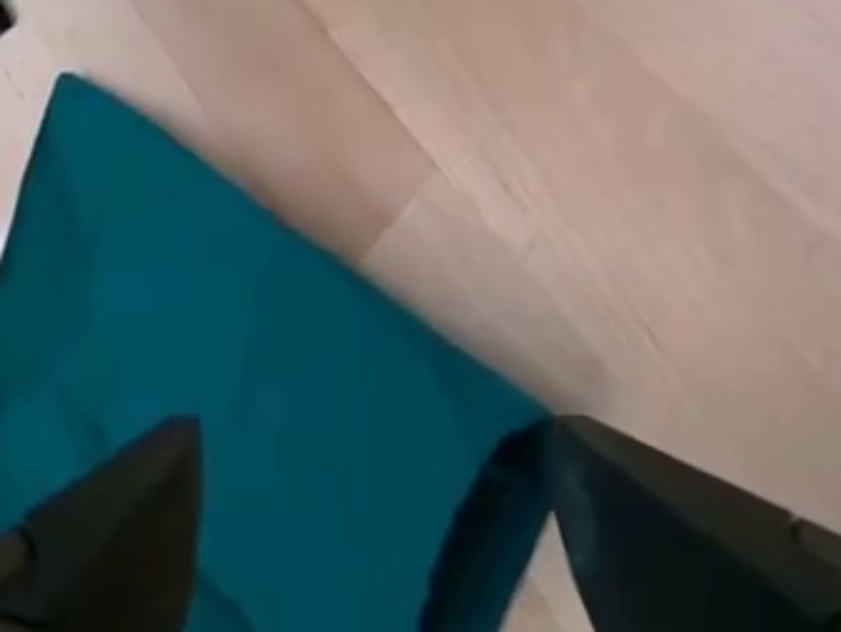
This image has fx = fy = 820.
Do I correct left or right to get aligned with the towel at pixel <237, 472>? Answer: With the gripper as reference, the towel at pixel <237, 472> sits to the left.
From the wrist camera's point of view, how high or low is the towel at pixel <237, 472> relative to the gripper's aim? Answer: In the wrist view, the vertical jog that puts the tool tip in line with the towel at pixel <237, 472> is 7.3 cm down.
